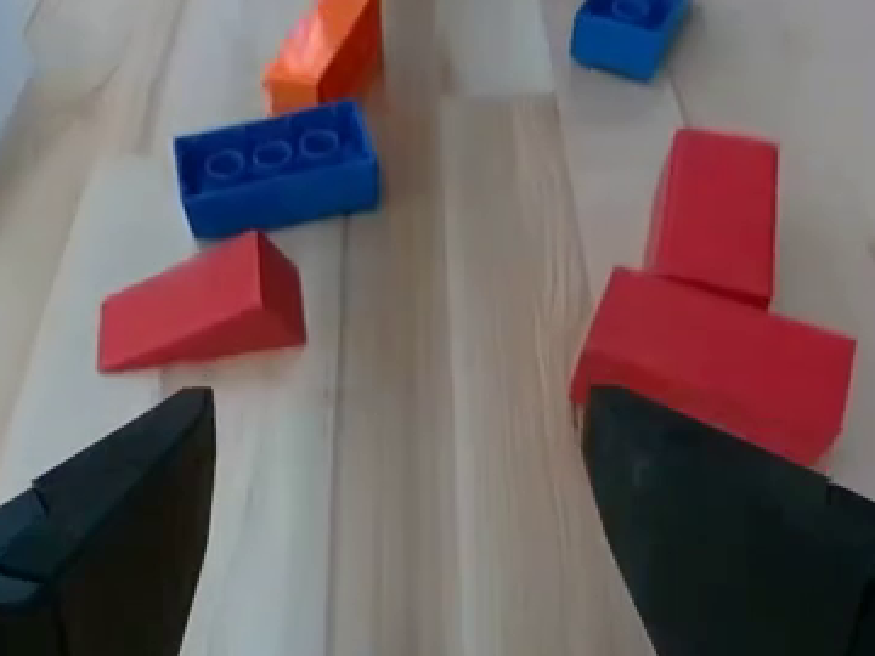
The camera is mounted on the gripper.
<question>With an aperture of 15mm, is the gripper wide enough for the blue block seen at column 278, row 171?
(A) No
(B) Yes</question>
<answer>A</answer>
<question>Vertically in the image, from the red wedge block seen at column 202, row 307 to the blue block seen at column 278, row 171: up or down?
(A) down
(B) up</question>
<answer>B</answer>
